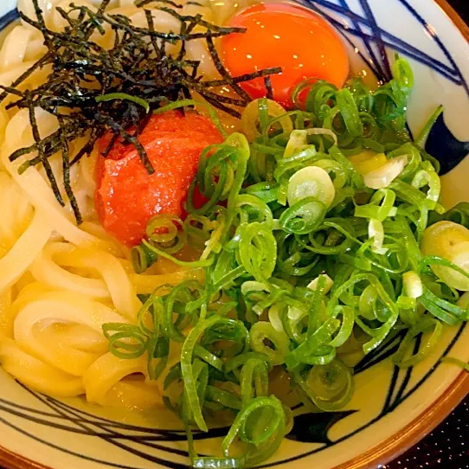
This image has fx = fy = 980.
Give me the width of the orange egg yolk at pixel (283, 48), please.

Approx. 39 millimeters

Camera-to-orange egg yolk at pixel (283, 48) range?

Approx. 297 millimeters

